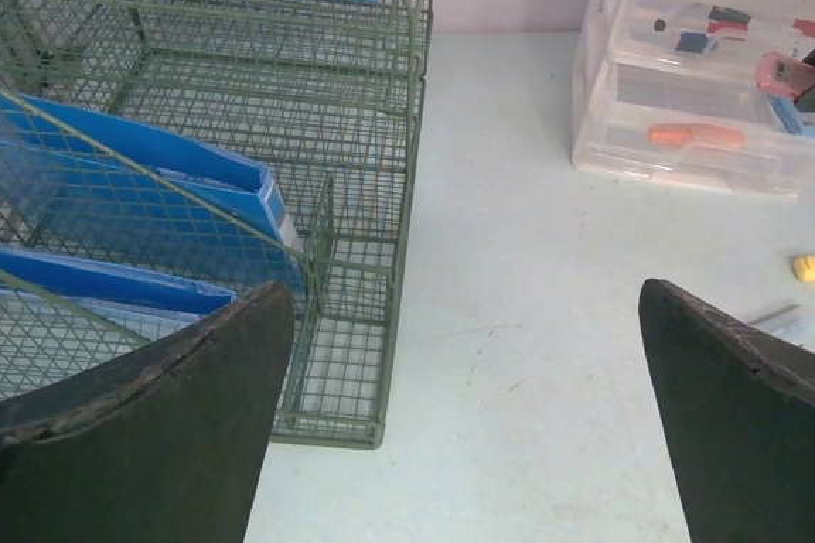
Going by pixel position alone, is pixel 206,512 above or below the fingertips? Below
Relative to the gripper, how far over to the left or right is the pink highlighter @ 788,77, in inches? 8.5 inches right
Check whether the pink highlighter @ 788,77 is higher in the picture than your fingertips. Yes
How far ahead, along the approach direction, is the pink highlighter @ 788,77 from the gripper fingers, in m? Roughly 0.249 metres
